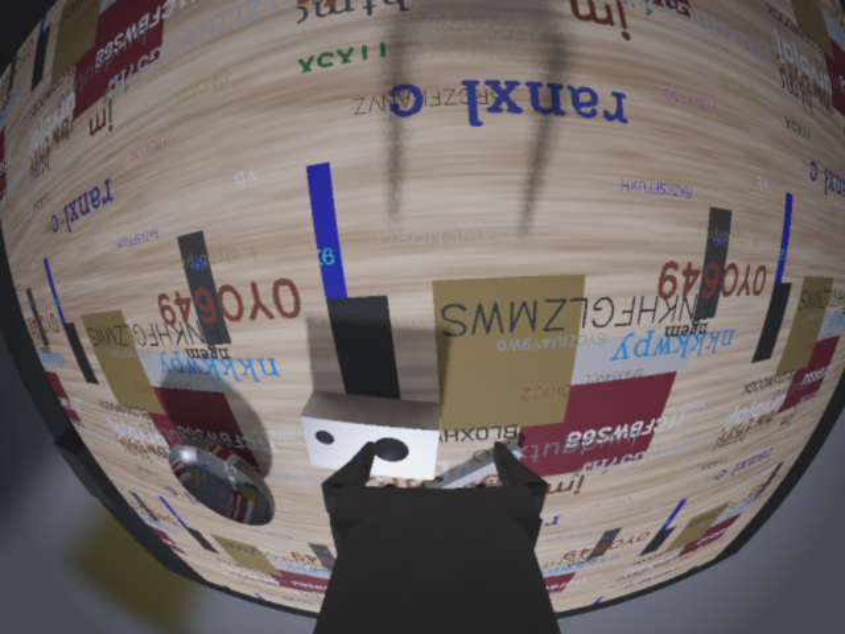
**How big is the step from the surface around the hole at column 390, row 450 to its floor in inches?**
about 0.5 inches

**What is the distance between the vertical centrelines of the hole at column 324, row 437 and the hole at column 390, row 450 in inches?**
about 1.7 inches

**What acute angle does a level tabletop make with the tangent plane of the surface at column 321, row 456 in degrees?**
about 0 degrees

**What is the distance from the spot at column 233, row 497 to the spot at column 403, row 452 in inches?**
about 8.6 inches

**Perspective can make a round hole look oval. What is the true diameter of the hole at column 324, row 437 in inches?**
about 0.5 inches

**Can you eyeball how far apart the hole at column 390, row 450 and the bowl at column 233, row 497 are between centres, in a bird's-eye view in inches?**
about 7.4 inches

